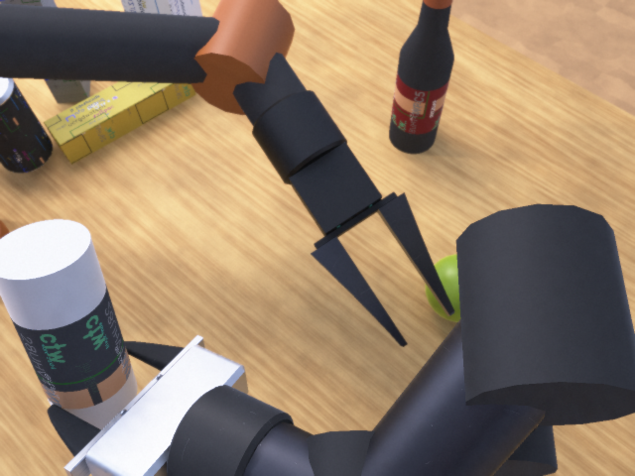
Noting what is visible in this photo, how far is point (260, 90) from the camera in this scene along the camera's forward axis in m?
0.556

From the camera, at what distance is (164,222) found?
73.9 centimetres

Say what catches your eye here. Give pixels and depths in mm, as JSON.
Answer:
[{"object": "bottle", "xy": [66, 319], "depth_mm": 376}]

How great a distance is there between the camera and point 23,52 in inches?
20.10

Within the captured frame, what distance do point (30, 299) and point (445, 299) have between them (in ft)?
1.114

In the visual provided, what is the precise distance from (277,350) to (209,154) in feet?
0.908

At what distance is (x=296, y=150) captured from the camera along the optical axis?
1.782 ft

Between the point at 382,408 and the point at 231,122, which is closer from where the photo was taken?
the point at 382,408

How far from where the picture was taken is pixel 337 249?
556 mm

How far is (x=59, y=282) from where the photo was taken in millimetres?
361

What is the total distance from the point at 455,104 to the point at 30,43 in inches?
20.61

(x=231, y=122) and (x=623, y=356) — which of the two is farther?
(x=231, y=122)

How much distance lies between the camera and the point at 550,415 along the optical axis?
30.1 centimetres

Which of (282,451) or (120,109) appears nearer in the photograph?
(282,451)

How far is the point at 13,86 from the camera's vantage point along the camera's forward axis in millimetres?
690

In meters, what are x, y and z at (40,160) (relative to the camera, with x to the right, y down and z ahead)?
(-0.345, -0.097, 0.769)

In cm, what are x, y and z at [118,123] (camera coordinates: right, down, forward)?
(-25.2, -14.5, 78.2)

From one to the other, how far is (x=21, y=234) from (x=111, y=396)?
0.413ft
